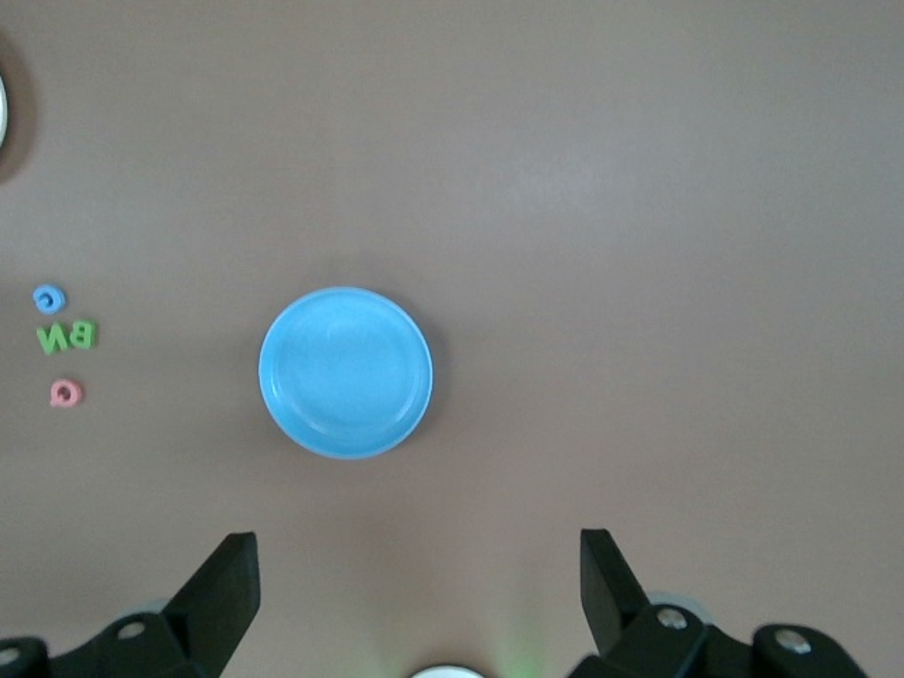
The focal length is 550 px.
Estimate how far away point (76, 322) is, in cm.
64.2
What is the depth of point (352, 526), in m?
0.679
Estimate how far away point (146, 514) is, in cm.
68.5
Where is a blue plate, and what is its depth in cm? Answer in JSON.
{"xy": [346, 373], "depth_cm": 64.0}
